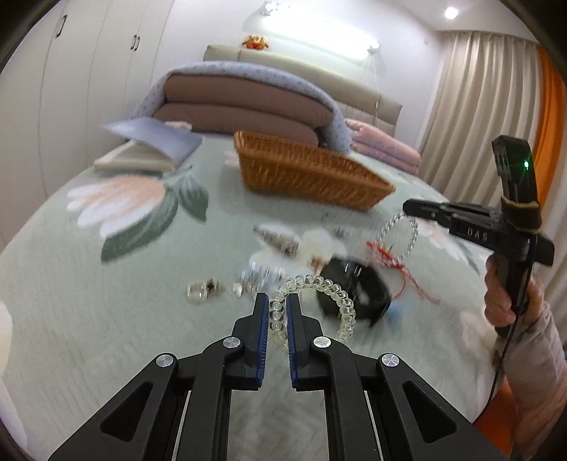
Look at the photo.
(1) Could you estimate how much farther the point at 274,57 is from the camera than the point at 360,372?
Solution: 124.2 centimeters
(2) Could you estimate how much farther the point at 375,184 is from the camera than the point at 221,259?
Solution: 13.4 centimeters
(3) Could you estimate how much farther the point at 387,131 is from the camera than the point at 419,290?
Solution: 156.3 centimeters
(4) Give the depth of the point at 286,131 relative to the camera.
Solution: 71.3 centimeters
(5) Measure the point at 221,259 to the point at 274,57, straight line.
Solution: 188.0 centimeters
